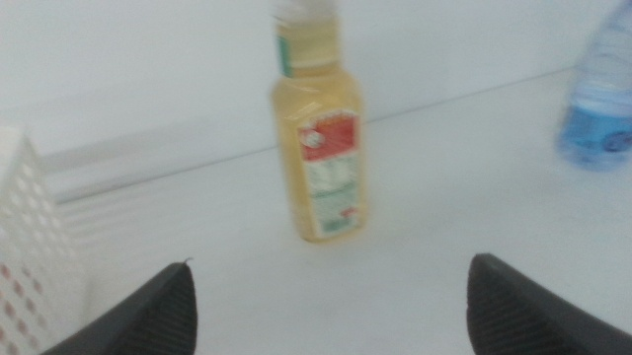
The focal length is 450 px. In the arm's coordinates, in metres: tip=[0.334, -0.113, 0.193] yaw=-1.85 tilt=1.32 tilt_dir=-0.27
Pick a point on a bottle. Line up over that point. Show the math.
Bottle: at (317, 100)
Where the gripper would land: below the picture
Gap right in the picture ≈ -0.005 m
Gap up in the picture ≈ 0.190 m
Picture right, in the arm's axes = (cos(yaw), sin(yaw)) = (cos(-1.85), sin(-1.85)) = (-0.276, -0.961)
Picture up, in the arm's axes = (-sin(yaw), cos(yaw)) = (0.961, -0.276)
Move = gap right * picture right + gap up * picture up = -0.005 * (-0.276, -0.961) + 0.190 * (0.961, -0.276) = (0.184, -0.048) m
New position = tip + move = (0.334, -0.113) + (0.184, -0.048) = (0.518, -0.161) m
Length of the move = sqrt(0.184^2 + (-0.048)^2) = 0.190 m
Lined up before moving (within 0.02 m)? 0.190 >= 0.02, so no
